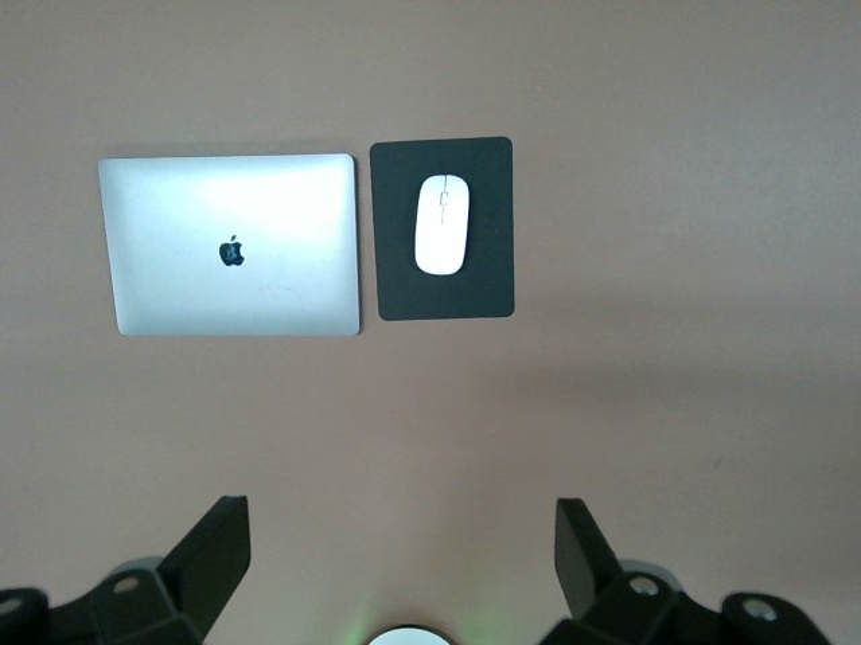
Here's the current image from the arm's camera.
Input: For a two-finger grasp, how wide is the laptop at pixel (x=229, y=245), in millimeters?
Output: roughly 212 mm
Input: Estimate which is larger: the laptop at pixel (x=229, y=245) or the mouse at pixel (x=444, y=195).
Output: Going with the laptop.
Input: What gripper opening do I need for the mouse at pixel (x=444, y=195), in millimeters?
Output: It measures about 58 mm.
